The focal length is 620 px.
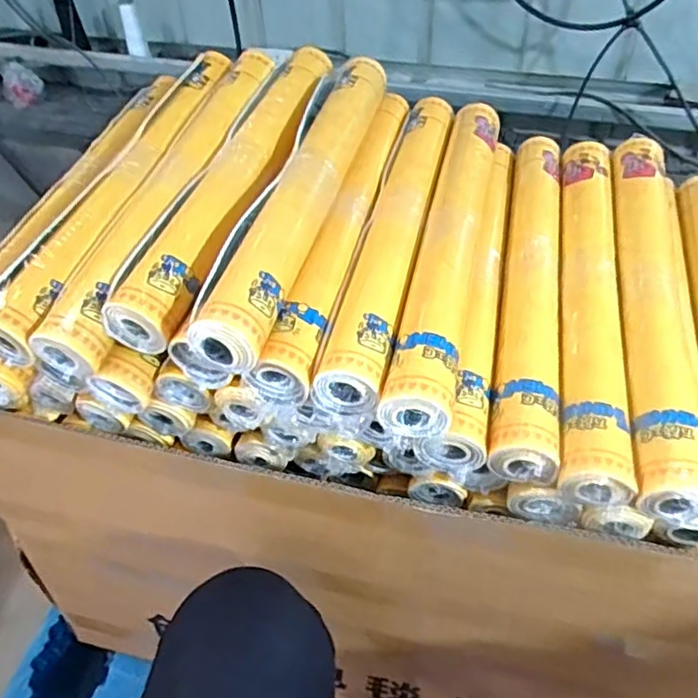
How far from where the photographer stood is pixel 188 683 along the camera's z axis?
51.0 centimetres

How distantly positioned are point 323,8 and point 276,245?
3.914 feet

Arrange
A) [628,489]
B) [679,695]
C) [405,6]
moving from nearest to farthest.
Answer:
[628,489], [679,695], [405,6]

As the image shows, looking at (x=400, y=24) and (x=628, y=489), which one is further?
(x=400, y=24)

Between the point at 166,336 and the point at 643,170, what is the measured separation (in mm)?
595

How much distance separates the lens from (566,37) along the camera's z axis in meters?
1.373

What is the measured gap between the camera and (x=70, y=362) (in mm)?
580

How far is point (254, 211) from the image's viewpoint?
0.604 meters

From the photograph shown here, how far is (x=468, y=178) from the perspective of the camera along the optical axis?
72.5 centimetres

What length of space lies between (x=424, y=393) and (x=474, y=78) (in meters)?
1.199

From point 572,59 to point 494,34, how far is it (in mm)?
188

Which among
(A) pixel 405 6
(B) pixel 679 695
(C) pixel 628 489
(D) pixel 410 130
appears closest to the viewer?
(C) pixel 628 489

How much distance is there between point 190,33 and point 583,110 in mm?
1063

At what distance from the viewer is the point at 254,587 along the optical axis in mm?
608

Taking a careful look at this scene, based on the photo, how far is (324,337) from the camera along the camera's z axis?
22.68 inches

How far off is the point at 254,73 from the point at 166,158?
0.654 feet

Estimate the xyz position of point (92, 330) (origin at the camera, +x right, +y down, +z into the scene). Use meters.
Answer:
(-0.239, -0.018, 0.575)

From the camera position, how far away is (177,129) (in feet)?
2.387

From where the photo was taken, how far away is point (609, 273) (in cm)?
66.9

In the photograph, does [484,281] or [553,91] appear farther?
[553,91]

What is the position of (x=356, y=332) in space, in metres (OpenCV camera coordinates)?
(0.007, -0.015, 0.551)

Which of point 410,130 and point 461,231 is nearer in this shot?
point 461,231

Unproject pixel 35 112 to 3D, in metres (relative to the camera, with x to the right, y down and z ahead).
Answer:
(-0.923, -0.697, 1.819)
